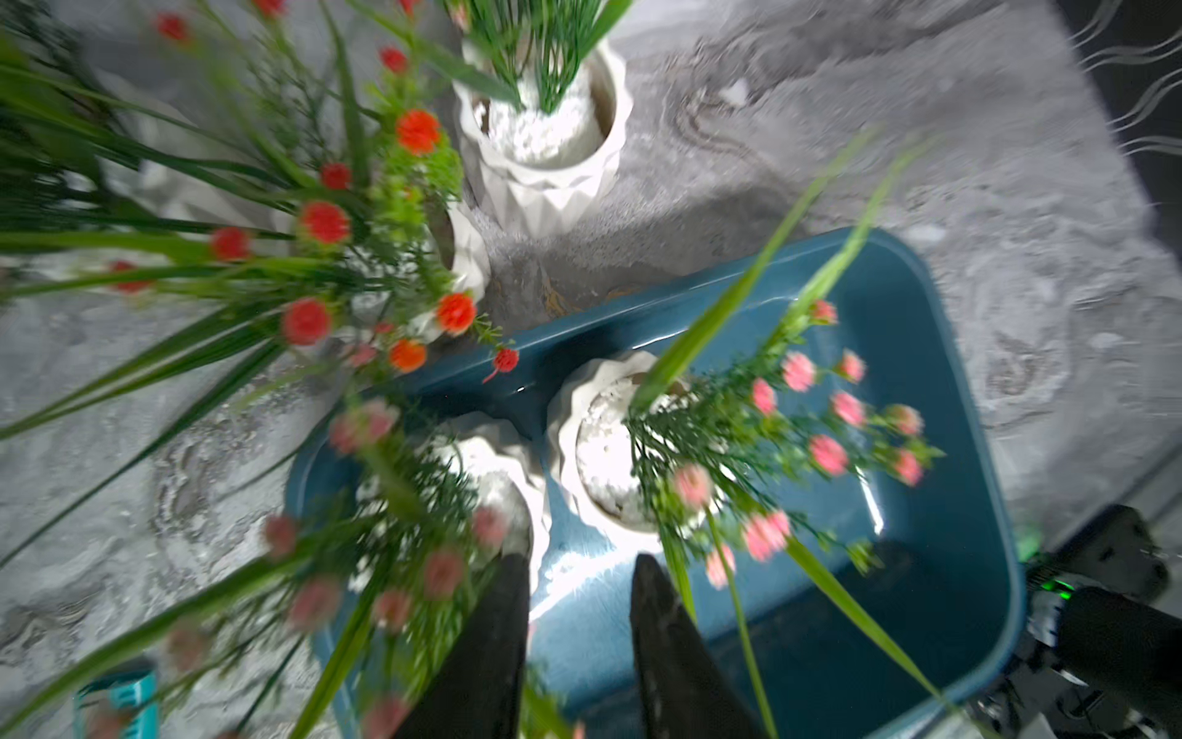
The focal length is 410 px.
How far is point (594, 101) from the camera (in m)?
0.215
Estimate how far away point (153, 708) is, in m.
0.222
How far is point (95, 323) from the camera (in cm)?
23.0
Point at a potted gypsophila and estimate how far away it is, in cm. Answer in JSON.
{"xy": [539, 145], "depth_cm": 21.2}
